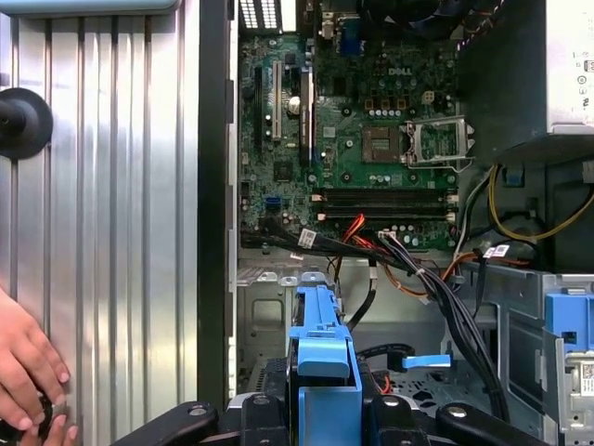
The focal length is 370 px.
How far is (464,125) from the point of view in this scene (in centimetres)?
38.9

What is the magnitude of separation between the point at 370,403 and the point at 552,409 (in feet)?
0.753

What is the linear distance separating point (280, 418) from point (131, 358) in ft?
1.303

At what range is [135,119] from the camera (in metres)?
0.432

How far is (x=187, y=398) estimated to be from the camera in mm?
424

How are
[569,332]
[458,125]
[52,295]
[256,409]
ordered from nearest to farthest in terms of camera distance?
1. [256,409]
2. [569,332]
3. [458,125]
4. [52,295]

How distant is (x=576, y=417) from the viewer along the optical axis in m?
0.269

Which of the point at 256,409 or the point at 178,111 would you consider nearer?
the point at 256,409

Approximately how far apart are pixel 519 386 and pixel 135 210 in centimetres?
42.1

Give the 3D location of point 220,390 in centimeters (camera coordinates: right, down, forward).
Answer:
(-5.2, 11.4, 25.5)

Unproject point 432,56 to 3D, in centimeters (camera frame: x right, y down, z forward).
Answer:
(15.7, -19.4, 41.6)

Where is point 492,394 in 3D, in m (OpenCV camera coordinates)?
(0.158, 0.134, 0.292)

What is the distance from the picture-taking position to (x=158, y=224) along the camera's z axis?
430mm

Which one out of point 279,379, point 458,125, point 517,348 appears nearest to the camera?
point 279,379

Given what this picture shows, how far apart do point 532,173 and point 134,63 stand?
48.5cm

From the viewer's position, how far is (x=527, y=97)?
0.299 metres

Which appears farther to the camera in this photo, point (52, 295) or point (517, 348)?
point (52, 295)

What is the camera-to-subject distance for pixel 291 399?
0.124 m

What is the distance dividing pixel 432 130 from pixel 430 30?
4.10 inches

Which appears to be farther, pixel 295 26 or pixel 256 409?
pixel 295 26

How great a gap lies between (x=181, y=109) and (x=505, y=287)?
387 mm

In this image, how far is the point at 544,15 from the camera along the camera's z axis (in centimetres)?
28.1

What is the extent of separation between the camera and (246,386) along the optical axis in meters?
0.374
